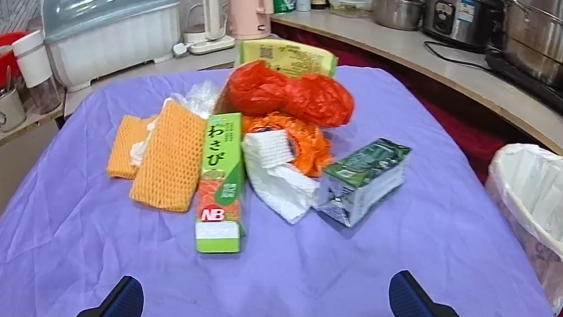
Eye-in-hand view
Is a gripper opening of 8 centimeters too small to fit around the long green wasabi box at (219, 187)? (yes/no)
Answer: No.
Down or up: in the picture, where is the orange plastic bag at (287, 94) compared with the flattened green carton at (365, 177)?
Answer: Up.
Where is the long green wasabi box at (219, 187) relative to the flattened green carton at (365, 177) in the image, left or right?
Answer: Left.
When the purple cloth at (262, 310) is moved over to the orange plastic bag at (287, 94), does it end up farther from the camera or closer to it?
Answer: Farther.
